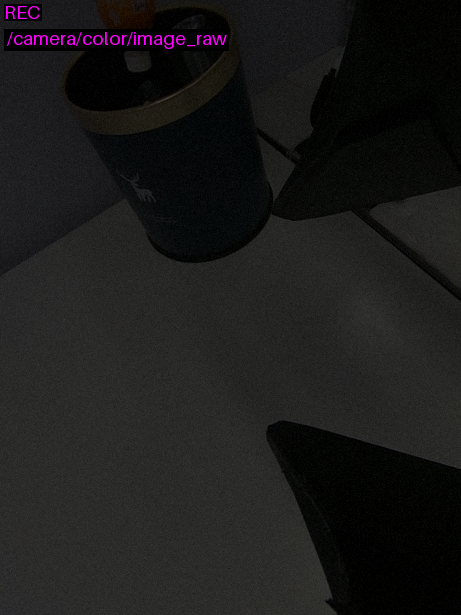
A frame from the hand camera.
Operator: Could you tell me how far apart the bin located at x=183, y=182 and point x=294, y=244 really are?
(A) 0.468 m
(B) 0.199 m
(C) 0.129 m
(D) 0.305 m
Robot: (B) 0.199 m
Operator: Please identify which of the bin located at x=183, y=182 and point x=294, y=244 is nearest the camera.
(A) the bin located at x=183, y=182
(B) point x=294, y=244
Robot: (A) the bin located at x=183, y=182
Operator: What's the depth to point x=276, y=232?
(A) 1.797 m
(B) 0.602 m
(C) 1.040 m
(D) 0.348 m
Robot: (B) 0.602 m
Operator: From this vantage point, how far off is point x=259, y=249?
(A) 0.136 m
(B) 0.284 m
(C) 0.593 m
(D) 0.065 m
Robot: (C) 0.593 m
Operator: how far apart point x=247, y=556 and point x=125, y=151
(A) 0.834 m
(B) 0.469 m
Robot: (B) 0.469 m
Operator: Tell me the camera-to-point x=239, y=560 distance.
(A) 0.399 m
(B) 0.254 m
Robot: (A) 0.399 m
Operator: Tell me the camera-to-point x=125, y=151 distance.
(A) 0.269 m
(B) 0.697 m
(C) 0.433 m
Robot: (C) 0.433 m
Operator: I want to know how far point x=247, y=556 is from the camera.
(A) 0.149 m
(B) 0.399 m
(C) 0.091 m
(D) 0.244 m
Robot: (B) 0.399 m
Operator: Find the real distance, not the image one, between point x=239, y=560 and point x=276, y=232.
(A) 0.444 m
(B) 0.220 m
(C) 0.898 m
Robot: (A) 0.444 m
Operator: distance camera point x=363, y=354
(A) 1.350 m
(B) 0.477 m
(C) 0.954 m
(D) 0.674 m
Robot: (B) 0.477 m
